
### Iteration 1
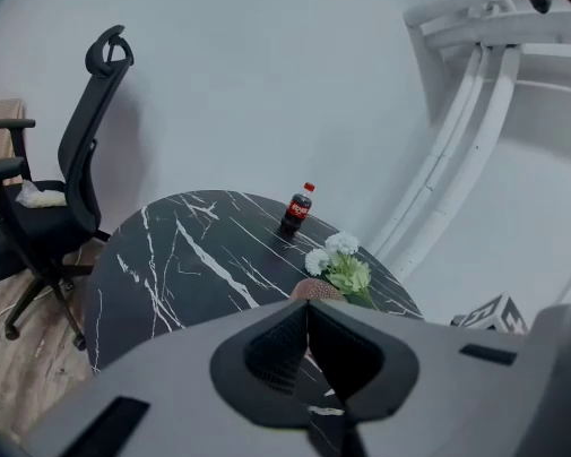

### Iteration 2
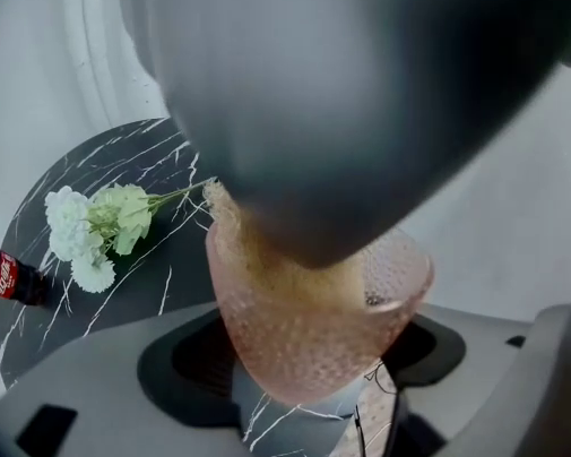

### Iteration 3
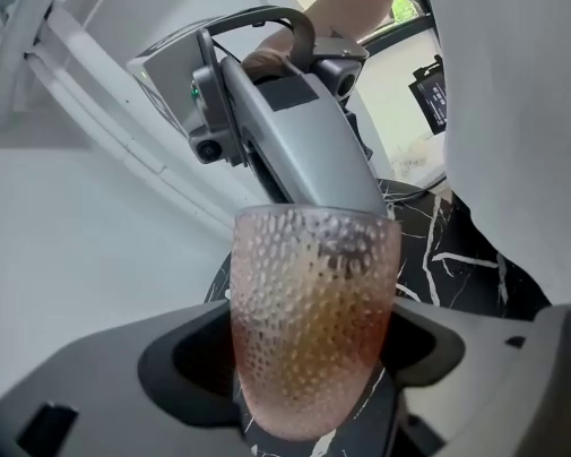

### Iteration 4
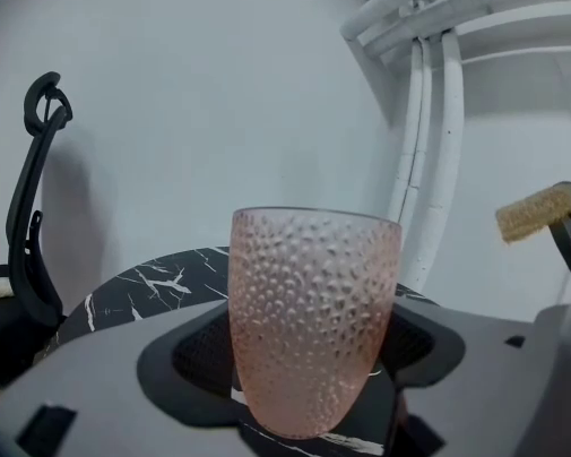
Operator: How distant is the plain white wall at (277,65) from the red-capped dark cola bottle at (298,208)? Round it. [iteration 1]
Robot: Somewhere around 0.67 meters.
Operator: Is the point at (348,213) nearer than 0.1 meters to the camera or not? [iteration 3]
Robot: Yes.
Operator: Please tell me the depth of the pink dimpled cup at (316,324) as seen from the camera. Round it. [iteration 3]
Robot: The pink dimpled cup at (316,324) sits about 0.06 meters away.
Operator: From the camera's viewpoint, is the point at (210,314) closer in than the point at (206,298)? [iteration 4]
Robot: Yes.
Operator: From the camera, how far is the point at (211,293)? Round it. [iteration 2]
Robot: Roughly 0.21 meters.
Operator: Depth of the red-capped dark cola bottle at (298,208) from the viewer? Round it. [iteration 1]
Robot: Its depth is about 0.47 meters.
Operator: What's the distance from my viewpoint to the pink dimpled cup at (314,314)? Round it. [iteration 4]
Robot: 0.05 meters, roughly.
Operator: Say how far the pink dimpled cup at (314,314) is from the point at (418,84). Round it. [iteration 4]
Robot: It comes to 1.06 meters.
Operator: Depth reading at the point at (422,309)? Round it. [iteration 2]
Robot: About 0.06 meters from the camera.
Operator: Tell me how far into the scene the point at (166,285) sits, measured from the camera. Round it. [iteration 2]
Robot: 0.20 meters, roughly.
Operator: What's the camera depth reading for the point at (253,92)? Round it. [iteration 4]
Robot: The point at (253,92) sits about 0.61 meters away.
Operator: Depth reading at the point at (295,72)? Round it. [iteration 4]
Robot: Close to 0.63 meters.
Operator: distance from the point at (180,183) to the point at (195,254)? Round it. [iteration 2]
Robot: About 0.14 meters.
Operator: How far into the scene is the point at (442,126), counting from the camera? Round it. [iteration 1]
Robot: Approximately 0.51 meters.
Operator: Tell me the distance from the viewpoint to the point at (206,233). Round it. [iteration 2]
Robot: It's 0.25 meters away.
